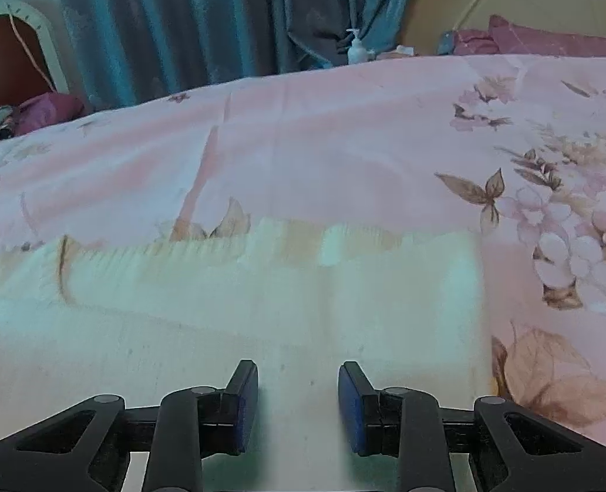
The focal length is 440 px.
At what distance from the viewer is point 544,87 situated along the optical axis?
0.38m

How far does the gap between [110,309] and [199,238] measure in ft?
0.24

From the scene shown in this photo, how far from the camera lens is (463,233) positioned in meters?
0.23

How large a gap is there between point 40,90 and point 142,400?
1.71m

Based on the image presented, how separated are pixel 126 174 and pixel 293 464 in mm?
278

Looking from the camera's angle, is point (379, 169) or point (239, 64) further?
point (239, 64)

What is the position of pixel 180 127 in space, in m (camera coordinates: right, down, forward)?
(-0.112, -0.110, 0.382)

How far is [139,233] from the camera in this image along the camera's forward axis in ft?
0.93

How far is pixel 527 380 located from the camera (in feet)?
0.57

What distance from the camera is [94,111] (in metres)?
1.48

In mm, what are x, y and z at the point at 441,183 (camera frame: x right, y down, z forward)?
(94, -43, 288)

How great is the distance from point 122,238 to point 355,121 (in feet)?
0.68

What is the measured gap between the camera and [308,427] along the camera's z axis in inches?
6.38

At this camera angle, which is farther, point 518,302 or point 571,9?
point 571,9

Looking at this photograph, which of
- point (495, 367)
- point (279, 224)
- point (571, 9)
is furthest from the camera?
point (571, 9)

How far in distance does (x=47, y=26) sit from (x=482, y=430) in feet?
5.81

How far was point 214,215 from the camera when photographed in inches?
11.24

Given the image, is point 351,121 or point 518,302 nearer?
point 518,302

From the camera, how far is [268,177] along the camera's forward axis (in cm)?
31.0

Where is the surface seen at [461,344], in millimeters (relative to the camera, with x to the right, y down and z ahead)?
(71, 44, 185)

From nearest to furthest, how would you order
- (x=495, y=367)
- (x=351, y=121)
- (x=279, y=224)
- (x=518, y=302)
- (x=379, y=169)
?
(x=495, y=367)
(x=518, y=302)
(x=279, y=224)
(x=379, y=169)
(x=351, y=121)

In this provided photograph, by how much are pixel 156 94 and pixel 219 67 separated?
24.7cm

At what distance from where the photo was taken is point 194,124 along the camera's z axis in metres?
0.38
